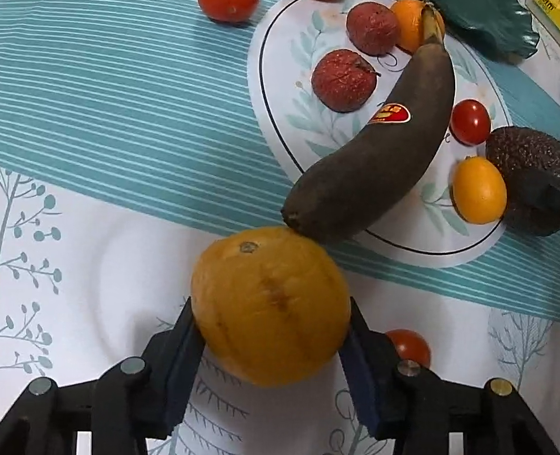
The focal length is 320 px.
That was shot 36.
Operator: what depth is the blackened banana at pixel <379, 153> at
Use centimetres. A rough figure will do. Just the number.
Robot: 11
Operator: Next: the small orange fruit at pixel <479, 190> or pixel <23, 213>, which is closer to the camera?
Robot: pixel <23, 213>
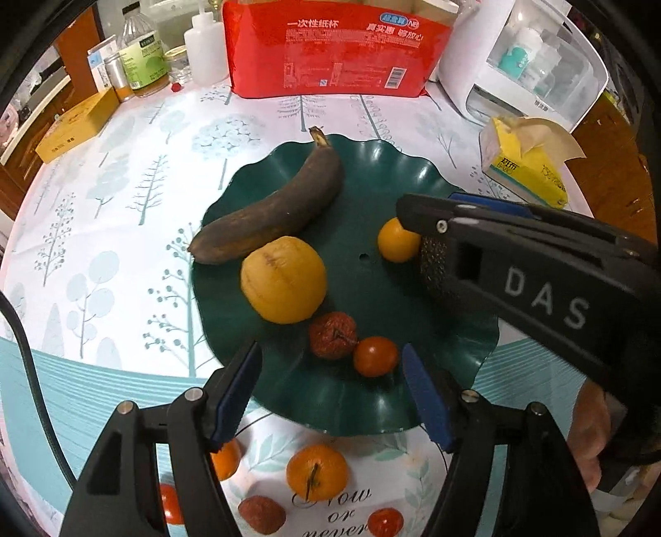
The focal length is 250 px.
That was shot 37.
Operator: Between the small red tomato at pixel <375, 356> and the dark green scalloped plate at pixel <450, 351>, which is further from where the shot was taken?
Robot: dark green scalloped plate
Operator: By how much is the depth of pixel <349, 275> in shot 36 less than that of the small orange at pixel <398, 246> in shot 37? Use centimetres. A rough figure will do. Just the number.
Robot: 3
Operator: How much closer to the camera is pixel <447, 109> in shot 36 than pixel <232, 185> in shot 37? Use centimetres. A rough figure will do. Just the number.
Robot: 4
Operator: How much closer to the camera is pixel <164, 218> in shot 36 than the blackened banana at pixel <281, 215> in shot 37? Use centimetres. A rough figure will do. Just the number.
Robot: 3
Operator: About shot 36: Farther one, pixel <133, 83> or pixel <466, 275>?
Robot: pixel <466, 275>
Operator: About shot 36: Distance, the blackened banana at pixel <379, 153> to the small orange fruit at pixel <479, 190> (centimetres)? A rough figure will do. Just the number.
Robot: 7
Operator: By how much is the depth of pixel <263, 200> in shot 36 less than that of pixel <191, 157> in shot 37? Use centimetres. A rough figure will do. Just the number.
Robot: 8
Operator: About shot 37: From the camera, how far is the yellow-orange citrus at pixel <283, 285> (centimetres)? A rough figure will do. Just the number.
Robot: 13
